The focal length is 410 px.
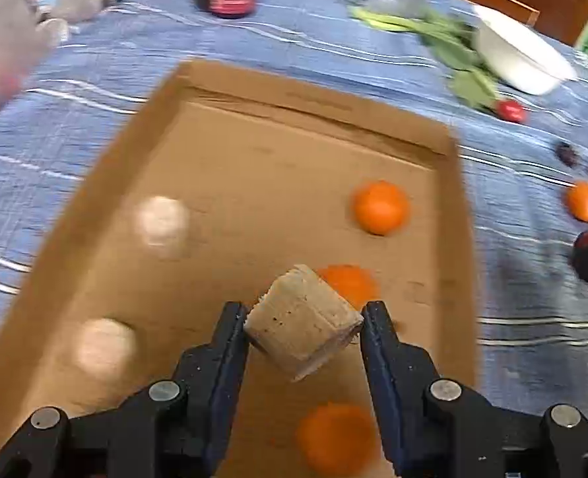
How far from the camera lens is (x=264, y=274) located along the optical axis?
8.47 inches

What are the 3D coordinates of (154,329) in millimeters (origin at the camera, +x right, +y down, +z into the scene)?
(-68, 45, 187)

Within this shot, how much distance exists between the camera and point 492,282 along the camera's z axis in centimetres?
24.0

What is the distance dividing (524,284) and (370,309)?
18.8 centimetres

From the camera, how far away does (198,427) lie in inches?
2.83

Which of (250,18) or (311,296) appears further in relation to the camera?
(250,18)

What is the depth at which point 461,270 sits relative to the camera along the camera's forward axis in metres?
0.210

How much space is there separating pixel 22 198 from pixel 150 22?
0.225m

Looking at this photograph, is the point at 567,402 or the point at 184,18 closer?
the point at 567,402

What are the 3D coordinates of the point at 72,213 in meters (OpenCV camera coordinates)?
(-0.110, -0.011, 0.181)

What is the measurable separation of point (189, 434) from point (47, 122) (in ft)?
0.860

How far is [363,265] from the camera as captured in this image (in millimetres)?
230

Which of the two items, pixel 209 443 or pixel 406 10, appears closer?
pixel 209 443

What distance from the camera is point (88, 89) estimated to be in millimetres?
268

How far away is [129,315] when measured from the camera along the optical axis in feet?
0.618

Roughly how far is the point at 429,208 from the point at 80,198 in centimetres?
21.6

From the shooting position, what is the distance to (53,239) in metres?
0.169

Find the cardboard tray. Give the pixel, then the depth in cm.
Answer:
[241, 92], 27.1 cm
